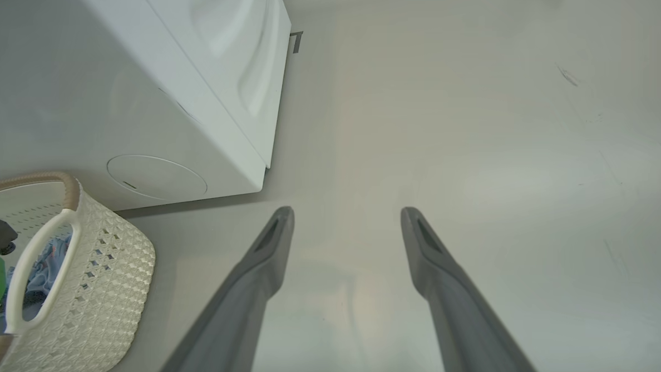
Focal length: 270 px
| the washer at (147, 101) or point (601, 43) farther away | point (601, 43) |
